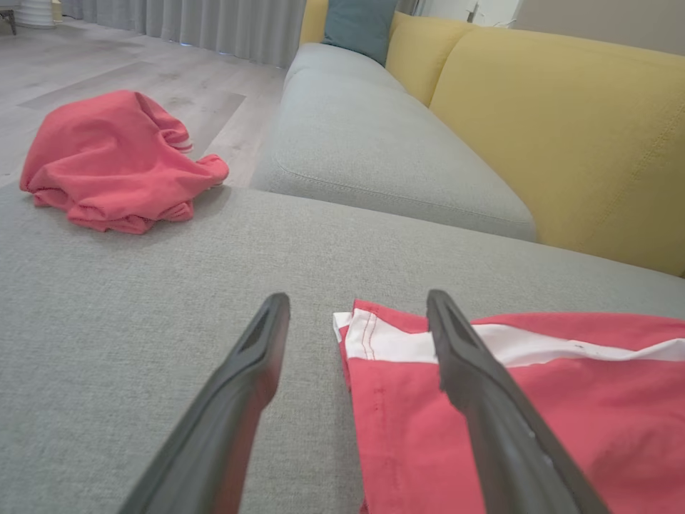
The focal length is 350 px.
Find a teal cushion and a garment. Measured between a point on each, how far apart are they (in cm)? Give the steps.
Teal cushion: pixel (357, 23), depth ≈ 230.1 cm
Garment: pixel (110, 172), depth ≈ 29.3 cm
Difference across the image ≈ 159.7 cm
Depth difference = 230.1 - 29.3 = 200.8 cm
Total distance = sqrt(difference across the image^2 + depth difference^2) = sqrt(159.7^2 + 200.8^2) = 256.6 cm
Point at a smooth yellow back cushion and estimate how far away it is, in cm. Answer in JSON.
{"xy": [627, 134], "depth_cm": 58.5}
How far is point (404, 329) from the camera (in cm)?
24.2
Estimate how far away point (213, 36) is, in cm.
305.3
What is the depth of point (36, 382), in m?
0.174
